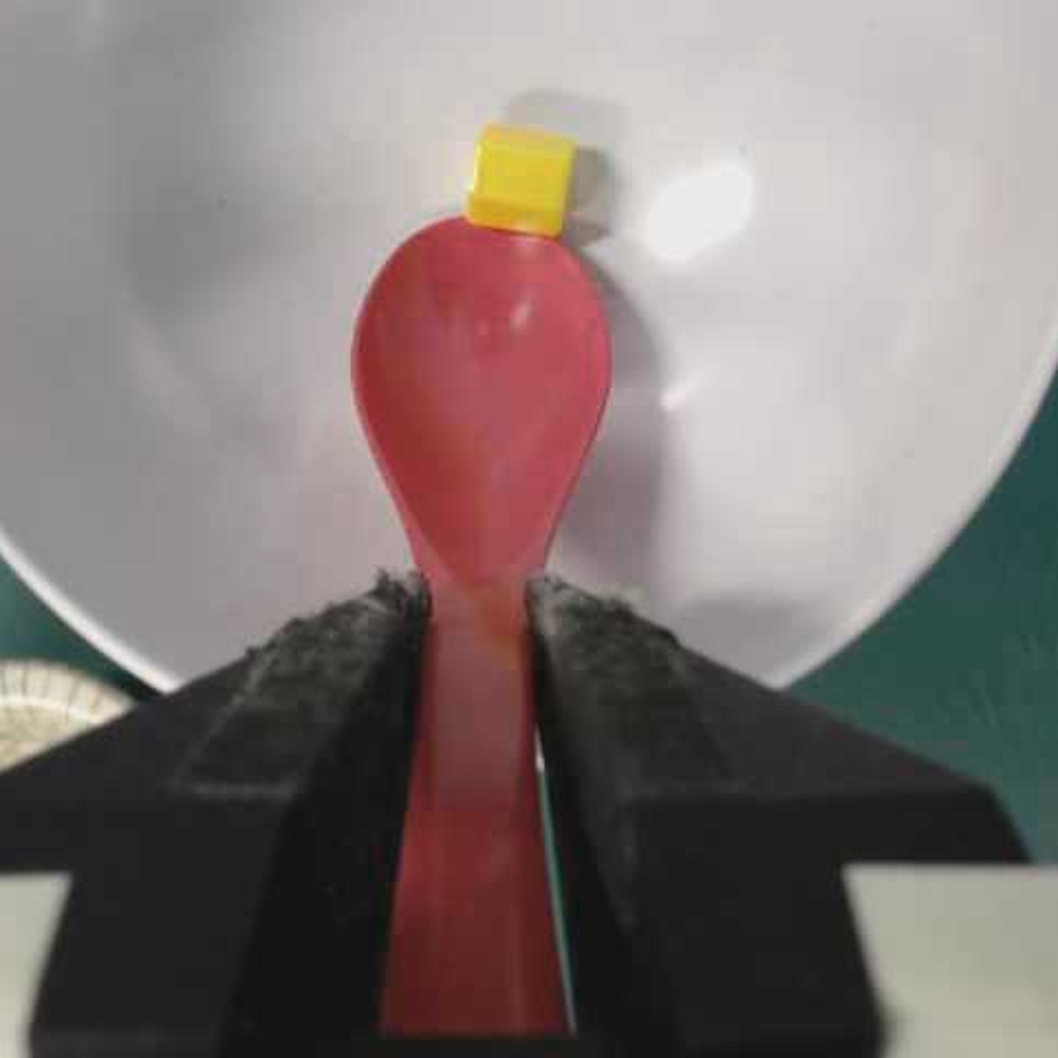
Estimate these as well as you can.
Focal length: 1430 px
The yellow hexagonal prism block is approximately 14 mm in width.
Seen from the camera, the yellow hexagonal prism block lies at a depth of 209 mm.
